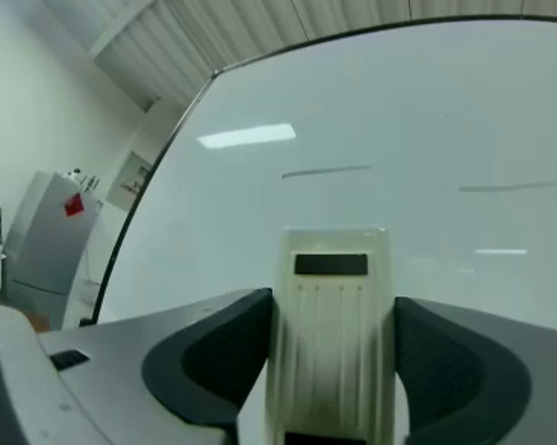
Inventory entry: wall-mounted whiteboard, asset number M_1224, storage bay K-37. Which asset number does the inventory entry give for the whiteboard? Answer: The inventory entry gives the asset number M_1224.
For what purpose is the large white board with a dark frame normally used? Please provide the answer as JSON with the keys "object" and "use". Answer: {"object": "whiteboard", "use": "writing and drawing with erasable markers"}
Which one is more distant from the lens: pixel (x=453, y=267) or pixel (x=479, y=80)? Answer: pixel (x=479, y=80)
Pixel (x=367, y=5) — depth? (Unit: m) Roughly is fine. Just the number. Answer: 0.93
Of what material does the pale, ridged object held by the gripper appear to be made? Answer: It appears to be made of plastic.
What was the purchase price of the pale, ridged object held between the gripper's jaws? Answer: The photo cannot show this.
